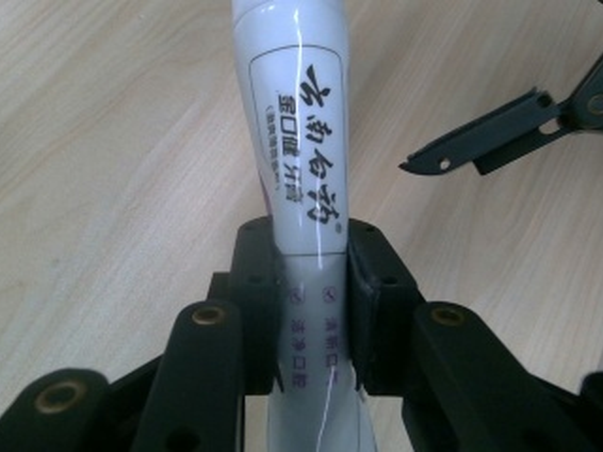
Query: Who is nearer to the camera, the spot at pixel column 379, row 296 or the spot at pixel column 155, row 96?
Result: the spot at pixel column 379, row 296
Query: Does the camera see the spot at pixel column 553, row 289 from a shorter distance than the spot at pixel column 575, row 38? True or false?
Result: true
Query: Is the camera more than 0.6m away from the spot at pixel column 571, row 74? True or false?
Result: false
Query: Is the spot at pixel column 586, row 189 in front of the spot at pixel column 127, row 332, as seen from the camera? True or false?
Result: false
